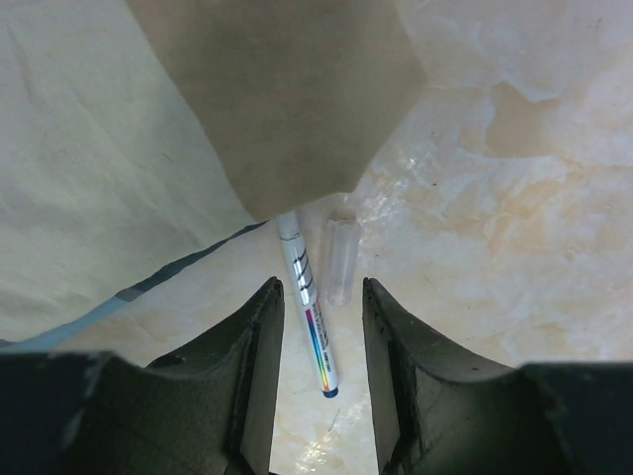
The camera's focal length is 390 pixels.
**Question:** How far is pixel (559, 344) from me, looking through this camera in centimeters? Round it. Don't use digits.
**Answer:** twenty-two centimetres

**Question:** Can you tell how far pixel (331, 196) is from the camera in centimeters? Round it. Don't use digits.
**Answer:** sixteen centimetres

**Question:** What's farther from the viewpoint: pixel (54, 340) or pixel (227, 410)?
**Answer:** pixel (54, 340)

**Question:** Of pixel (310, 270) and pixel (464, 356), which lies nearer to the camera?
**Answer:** pixel (464, 356)

